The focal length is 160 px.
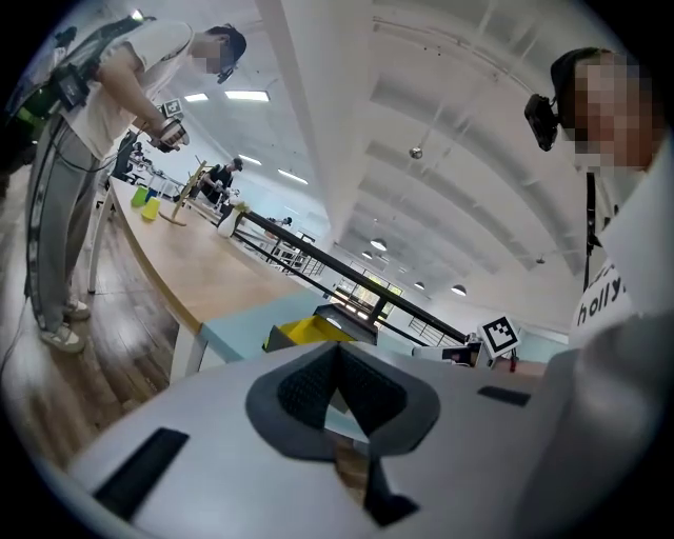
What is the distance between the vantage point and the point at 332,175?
8.844ft

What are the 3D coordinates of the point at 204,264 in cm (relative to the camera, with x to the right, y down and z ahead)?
(-42.1, -0.5, 42.4)

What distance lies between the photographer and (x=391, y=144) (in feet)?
8.661

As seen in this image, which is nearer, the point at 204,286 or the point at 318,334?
the point at 204,286

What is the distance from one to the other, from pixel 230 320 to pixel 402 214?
513.6 cm

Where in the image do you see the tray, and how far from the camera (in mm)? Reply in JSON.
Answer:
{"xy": [304, 332], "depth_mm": 411}

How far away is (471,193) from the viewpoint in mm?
2608

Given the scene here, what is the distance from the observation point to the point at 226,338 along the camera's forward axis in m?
0.229

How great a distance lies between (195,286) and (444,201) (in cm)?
447.5

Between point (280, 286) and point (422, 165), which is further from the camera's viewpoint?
point (422, 165)

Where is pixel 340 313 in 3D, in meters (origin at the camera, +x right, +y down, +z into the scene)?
(0.016, 0.172, 0.567)

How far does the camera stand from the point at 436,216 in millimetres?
3833

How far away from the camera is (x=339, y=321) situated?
19.00 inches

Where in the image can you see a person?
[94,158]

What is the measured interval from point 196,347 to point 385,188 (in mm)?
4683

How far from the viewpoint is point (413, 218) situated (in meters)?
4.464

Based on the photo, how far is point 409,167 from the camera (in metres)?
2.850

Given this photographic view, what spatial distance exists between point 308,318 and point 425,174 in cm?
388.3

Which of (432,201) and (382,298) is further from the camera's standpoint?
(432,201)
